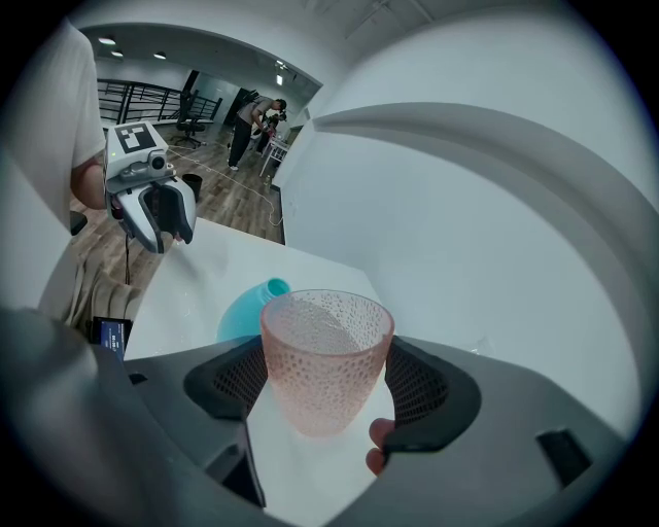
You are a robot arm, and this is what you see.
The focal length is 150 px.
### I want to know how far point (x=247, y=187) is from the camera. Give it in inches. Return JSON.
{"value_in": 85.5}

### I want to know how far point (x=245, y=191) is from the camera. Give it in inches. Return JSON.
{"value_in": 80.3}

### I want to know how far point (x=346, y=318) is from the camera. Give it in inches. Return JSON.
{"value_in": 4.3}

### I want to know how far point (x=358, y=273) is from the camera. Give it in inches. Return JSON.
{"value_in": 23.0}

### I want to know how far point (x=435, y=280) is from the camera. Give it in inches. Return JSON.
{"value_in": 16.9}

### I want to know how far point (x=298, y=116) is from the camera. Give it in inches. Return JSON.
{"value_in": 128.7}

